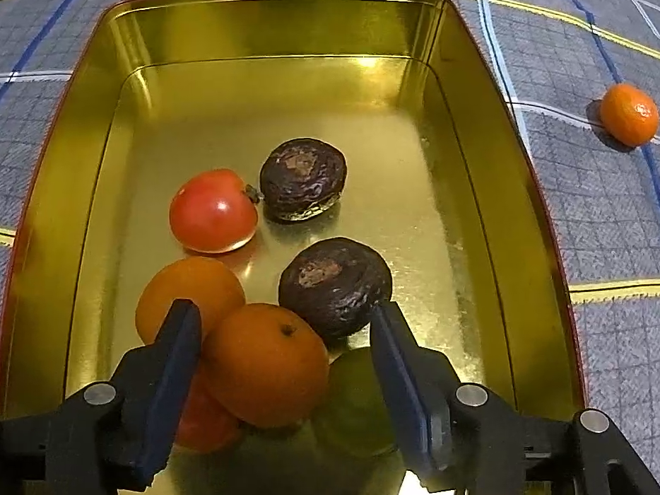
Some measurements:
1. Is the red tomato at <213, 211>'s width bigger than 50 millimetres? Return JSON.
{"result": false}
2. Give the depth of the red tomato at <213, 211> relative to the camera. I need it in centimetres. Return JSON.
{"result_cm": 15.6}
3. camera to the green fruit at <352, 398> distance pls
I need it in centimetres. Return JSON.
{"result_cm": 12.7}
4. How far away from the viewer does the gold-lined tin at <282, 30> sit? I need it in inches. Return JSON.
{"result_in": 8.5}
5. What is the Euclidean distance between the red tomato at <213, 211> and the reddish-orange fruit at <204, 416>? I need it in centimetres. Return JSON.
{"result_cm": 7.2}
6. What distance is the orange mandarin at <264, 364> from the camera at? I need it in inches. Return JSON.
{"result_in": 4.3}
